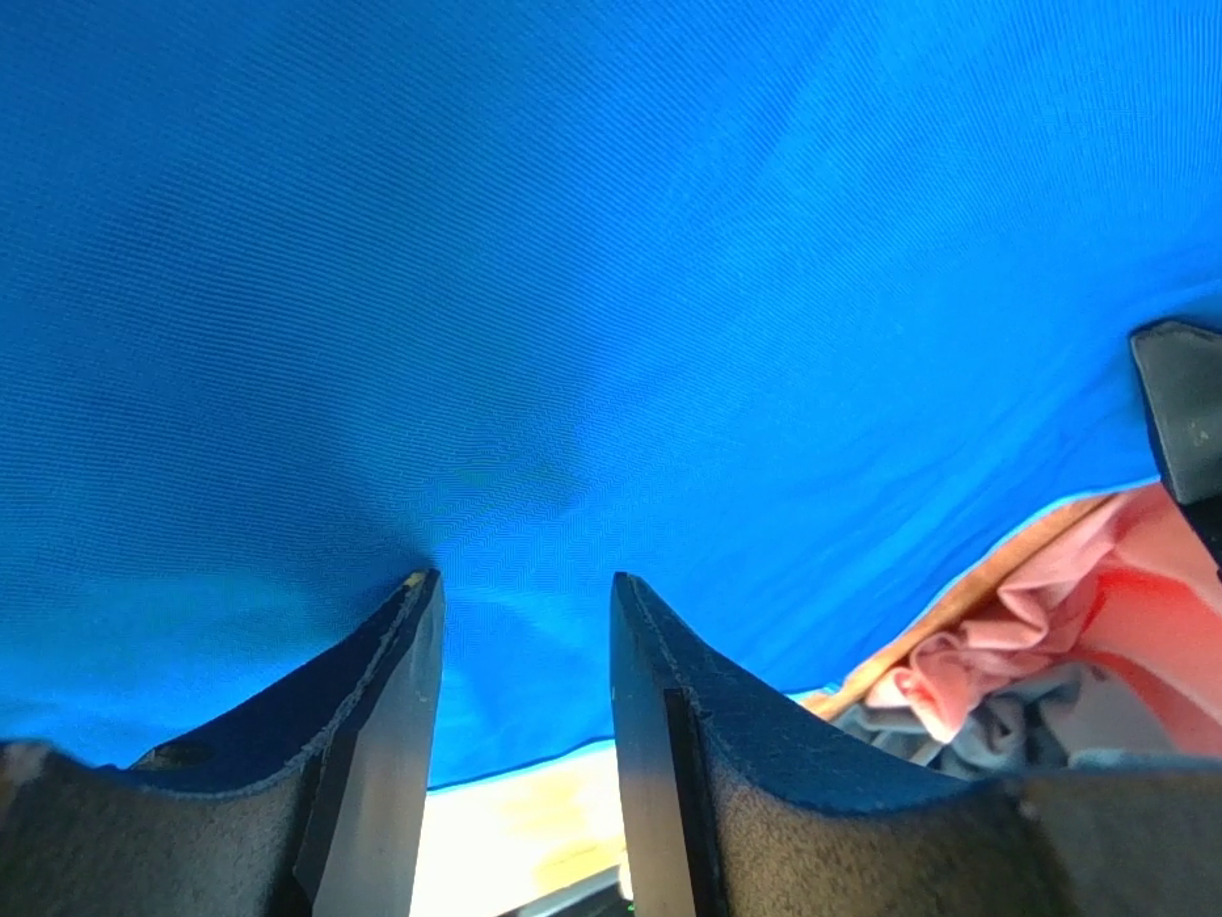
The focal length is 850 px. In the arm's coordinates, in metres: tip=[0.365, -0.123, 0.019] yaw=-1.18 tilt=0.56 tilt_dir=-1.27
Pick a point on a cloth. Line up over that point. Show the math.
Cloth: at (222, 310)
Spot straight below the gripper: (493, 544)
Offset right in the picture ≈ -0.031 m
Offset up in the picture ≈ 0.069 m
Picture right, in the arm's axes = (cos(yaw), sin(yaw)) = (cos(-1.18), sin(-1.18)) = (0.381, -0.925)
Picture up, in the arm's axes = (-sin(yaw), cos(yaw)) = (0.925, 0.381)
Move = offset right × picture right + offset up × picture up = -0.031 × (0.381, -0.925) + 0.069 × (0.925, 0.381) = (0.052, 0.055) m
Goal = tip + move = (0.365, -0.123) + (0.052, 0.055) = (0.417, -0.068) m
Length of the move = √(0.052² + 0.055²) = 0.076 m
Already lined up (within 0.02 m)? 0.076 ≥ 0.02, so no
